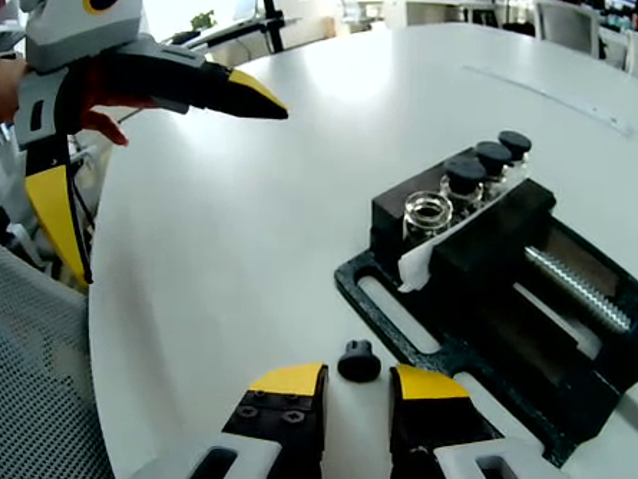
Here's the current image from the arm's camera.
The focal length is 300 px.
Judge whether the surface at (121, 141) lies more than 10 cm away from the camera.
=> yep
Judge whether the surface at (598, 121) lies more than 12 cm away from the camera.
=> yep
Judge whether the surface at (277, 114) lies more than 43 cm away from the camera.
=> nope
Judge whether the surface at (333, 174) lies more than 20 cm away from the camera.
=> yep
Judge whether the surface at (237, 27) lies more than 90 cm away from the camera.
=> nope
